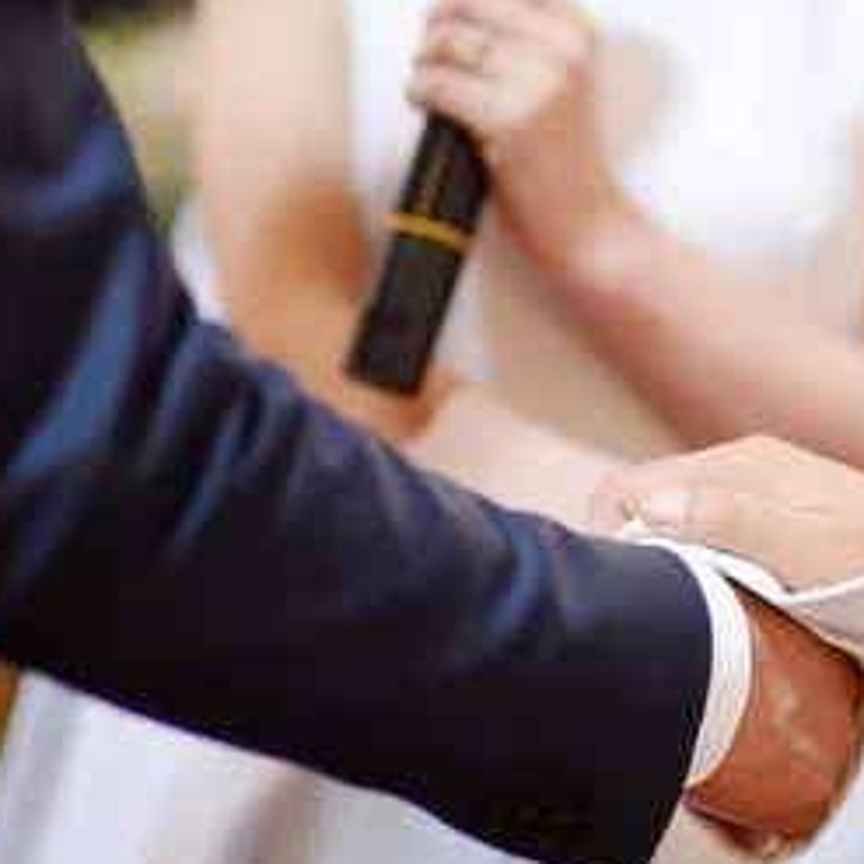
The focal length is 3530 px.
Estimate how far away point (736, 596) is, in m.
1.283
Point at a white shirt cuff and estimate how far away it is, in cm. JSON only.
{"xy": [718, 666], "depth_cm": 125.0}
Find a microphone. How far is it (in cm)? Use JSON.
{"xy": [445, 155], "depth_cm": 145.3}
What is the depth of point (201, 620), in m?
1.142
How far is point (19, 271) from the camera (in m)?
1.117
